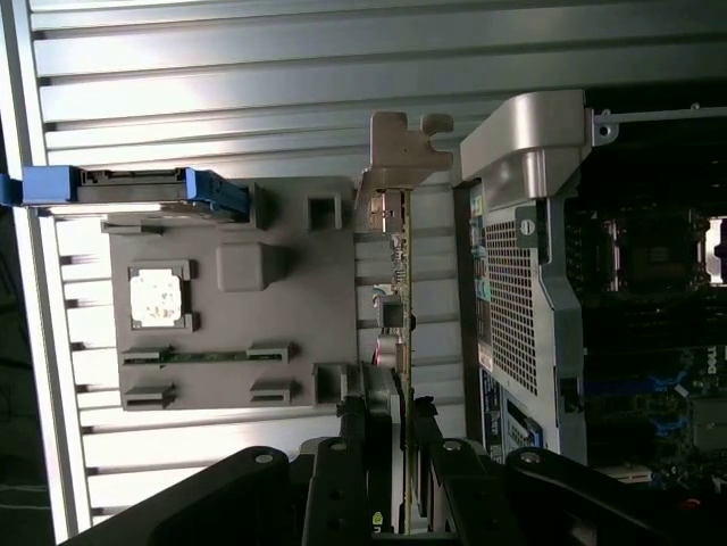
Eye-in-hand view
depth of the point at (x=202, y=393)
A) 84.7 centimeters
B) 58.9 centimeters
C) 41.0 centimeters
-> C
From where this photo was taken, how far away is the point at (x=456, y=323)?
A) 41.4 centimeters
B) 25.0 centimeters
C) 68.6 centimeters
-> A
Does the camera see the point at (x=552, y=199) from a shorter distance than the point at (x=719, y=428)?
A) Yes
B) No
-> A
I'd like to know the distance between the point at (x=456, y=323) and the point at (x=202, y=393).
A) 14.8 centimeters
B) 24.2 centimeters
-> B
